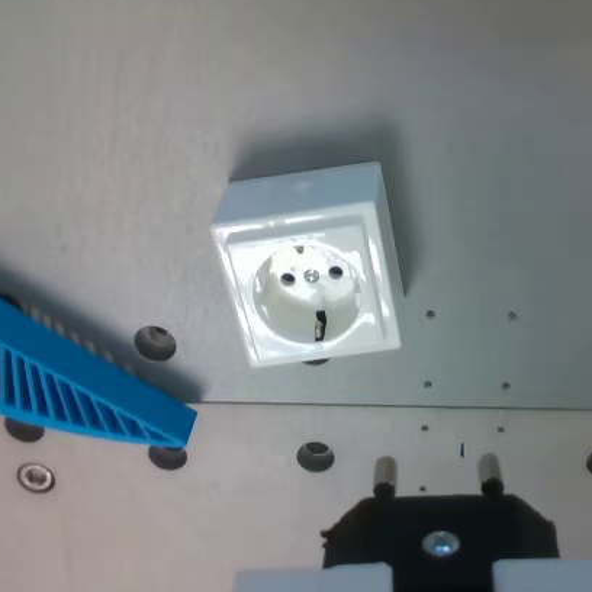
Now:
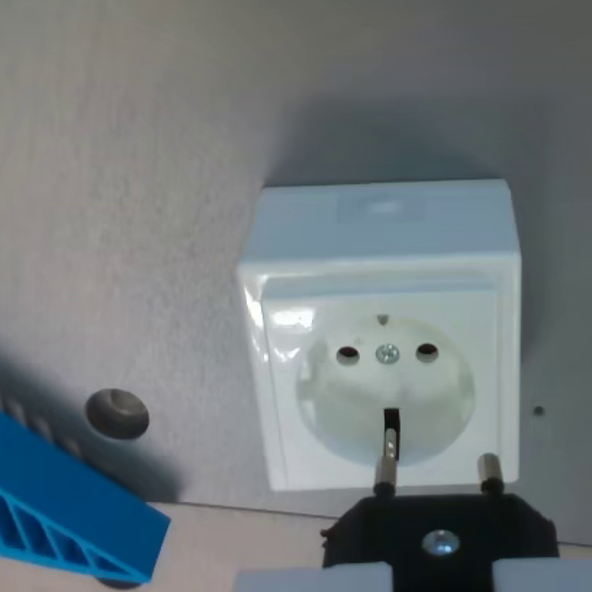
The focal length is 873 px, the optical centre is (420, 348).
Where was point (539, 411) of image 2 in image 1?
[430, 314]
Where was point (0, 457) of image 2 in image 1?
[83, 372]
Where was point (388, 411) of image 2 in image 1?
[318, 312]
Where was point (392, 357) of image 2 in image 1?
[315, 278]
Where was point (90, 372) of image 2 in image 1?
[134, 316]
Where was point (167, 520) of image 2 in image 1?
[195, 412]
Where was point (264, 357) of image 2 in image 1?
[233, 282]
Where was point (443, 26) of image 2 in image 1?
[323, 72]
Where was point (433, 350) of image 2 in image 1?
[339, 271]
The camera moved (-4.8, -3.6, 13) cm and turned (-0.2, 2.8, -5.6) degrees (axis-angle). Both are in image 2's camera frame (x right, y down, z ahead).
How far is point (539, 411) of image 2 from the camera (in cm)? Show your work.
Match in image 1: (430, 314)
Lens distortion: small
With the camera's turn undone = (430, 314) rotated by (0.2, -2.8, 5.6) degrees = (391, 310)
Shift in x = 391 - 539 = -148 px
Pixels from centre = 391 - 420 = -29 px
Depth = (focal length * move right - pixels from centre * move ahead) / shift = (873 * (-4.8) - (-29) * 13) / (-148) = (-4190.4 - (-377)) / (-148) = -3813.4 / (-148) = 25.8 cm
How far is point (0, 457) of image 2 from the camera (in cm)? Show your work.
Match in image 1: (83, 372)
Lens distortion: small
With the camera's turn undone = (83, 372) rotated by (0.2, -2.8, 5.6) degrees = (32, 334)
Shift in y = 334 - 457 = -123 px
Pixels from centre = 334 - 348 = -14 px
Depth = (focal length * move down - pixels from centre * move ahead) / shift = (873 * (-3.6) - (-14) * 13) / (-123) = (-3142.8 - (-182)) / (-123) = -2960.8 / (-123) = 24.1 cm
